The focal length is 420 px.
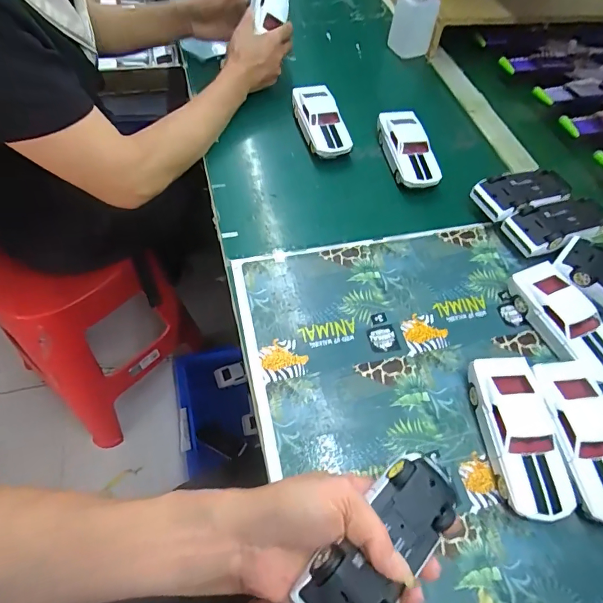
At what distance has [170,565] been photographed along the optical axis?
267mm

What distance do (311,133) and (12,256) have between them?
526mm

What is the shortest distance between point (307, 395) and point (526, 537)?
204 millimetres

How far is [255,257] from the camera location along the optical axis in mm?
466

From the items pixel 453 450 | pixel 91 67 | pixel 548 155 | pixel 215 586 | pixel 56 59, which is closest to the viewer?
pixel 215 586

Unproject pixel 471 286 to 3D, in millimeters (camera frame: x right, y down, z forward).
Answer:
(183, -16, 457)

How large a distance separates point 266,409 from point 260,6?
1.798ft

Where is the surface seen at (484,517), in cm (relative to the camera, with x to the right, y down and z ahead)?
(14.6, 17.2, 33.8)

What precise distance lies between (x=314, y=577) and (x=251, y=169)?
17.29 inches

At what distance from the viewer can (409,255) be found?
18.83 inches

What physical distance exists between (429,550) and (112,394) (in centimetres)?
81.9

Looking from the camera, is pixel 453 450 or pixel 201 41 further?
pixel 201 41

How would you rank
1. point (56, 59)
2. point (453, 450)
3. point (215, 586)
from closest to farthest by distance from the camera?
point (215, 586)
point (453, 450)
point (56, 59)

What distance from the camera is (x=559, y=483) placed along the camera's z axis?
1.095 ft

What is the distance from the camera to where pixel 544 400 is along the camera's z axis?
36.1 centimetres

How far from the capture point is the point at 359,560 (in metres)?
0.269

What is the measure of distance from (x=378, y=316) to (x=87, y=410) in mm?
762

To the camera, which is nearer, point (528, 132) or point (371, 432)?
point (371, 432)

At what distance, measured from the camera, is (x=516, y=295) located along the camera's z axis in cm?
44.2

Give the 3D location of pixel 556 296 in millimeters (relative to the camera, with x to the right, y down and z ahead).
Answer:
(249, -5, 413)

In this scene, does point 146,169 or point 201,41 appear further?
point 201,41

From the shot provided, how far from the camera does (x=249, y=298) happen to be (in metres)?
0.439

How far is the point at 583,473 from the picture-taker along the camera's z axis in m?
0.338
